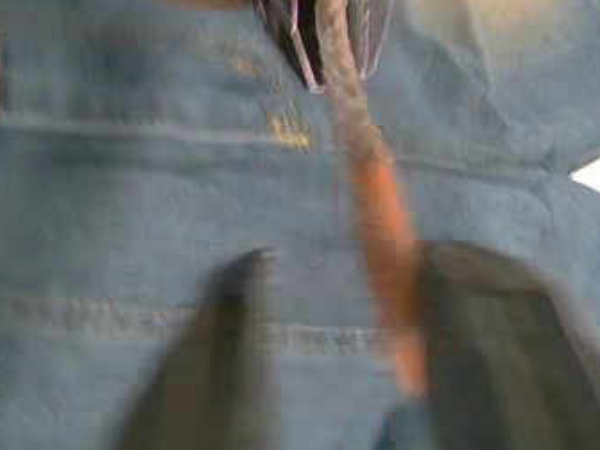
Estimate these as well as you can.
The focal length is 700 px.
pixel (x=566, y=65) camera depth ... 414 millimeters
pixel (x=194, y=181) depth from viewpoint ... 250 millimeters
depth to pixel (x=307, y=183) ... 277 millimeters
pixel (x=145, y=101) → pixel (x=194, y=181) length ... 33 millimeters
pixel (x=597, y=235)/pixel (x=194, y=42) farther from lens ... Pixel (x=597, y=235)
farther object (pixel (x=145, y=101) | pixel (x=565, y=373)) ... Pixel (x=145, y=101)
